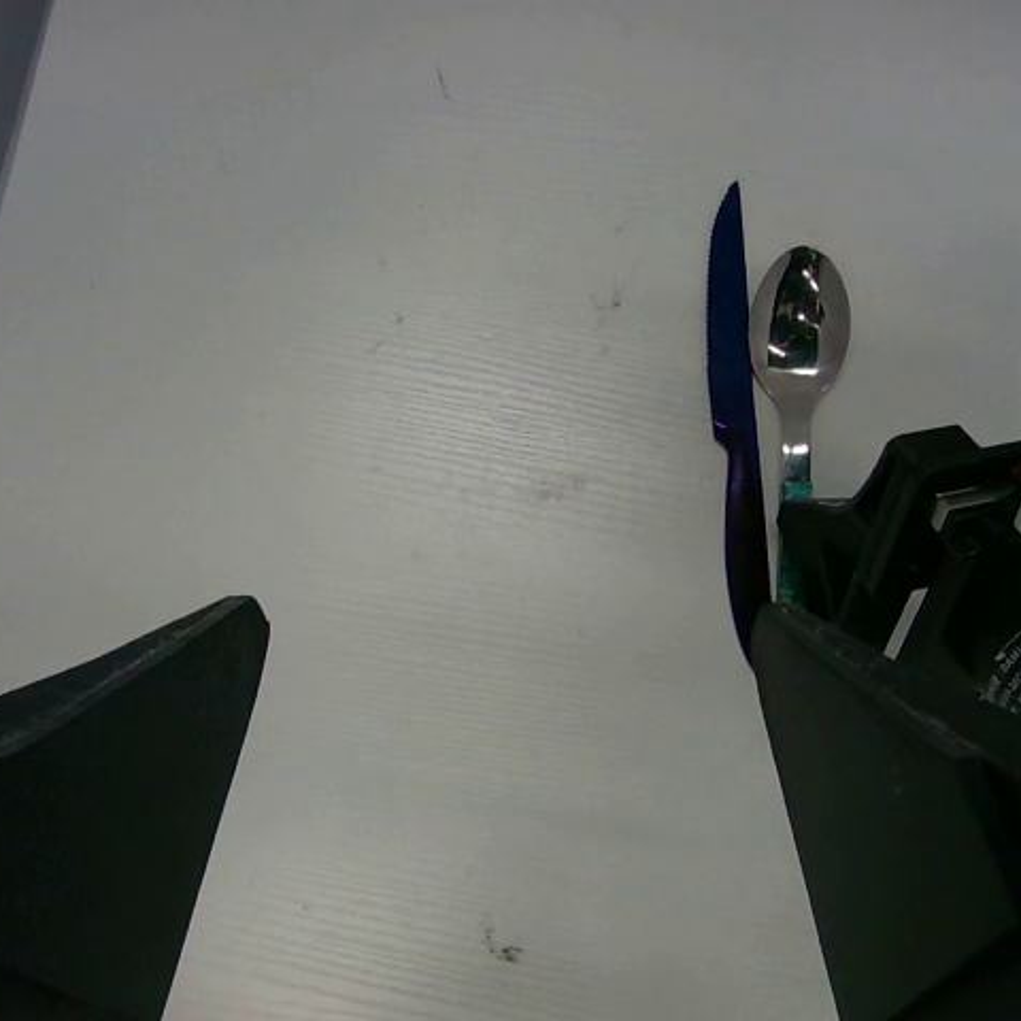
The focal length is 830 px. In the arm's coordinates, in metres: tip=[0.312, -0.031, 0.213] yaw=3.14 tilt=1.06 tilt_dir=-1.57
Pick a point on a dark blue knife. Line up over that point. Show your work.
Dark blue knife: at (728, 303)
Where the gripper would land: (524, 650)
Gap right in the picture ≈ 0.088 m
Gap up in the picture ≈ 0.149 m
Picture right, in the arm's axes = (cos(yaw), sin(yaw)) = (cos(3.14), sin(3.14)) = (-1.000, 0.002)
Picture up, in the arm's axes = (-sin(yaw), cos(yaw)) = (-0.002, -1.000)
Move = gap right * picture right + gap up * picture up = 0.088 * (-1.000, 0.002) + 0.149 * (-0.002, -1.000) = (-0.088, -0.149) m
Goal = tip + move = (0.312, -0.031) + (-0.088, -0.149) = (0.224, -0.180) m
Distance to move = sqrt((-0.088)^2 + (-0.149)^2) = 0.173 m
Lined up before moving (within 0.02 m)? 0.173 >= 0.02, so no
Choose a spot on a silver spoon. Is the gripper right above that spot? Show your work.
Silver spoon: at (798, 313)
Where the gripper would land: (524, 650)
Gap right in the picture ≈ 0.114 m
Gap up in the picture ≈ 0.139 m
Picture right, in the arm's axes = (cos(yaw), sin(yaw)) = (cos(3.14), sin(3.14)) = (-1.000, 0.002)
Picture up, in the arm's axes = (-sin(yaw), cos(yaw)) = (-0.002, -1.000)
Move = gap right * picture right + gap up * picture up = 0.114 * (-1.000, 0.002) + 0.139 * (-0.002, -1.000) = (-0.114, -0.139) m
Goal = tip + move = (0.312, -0.031) + (-0.114, -0.139) = (0.198, -0.170) m
Distance to move = sqrt((-0.114)^2 + (-0.139)^2) = 0.180 m
Lined up (within 0.02 m)? 0.180 >= 0.02, so no
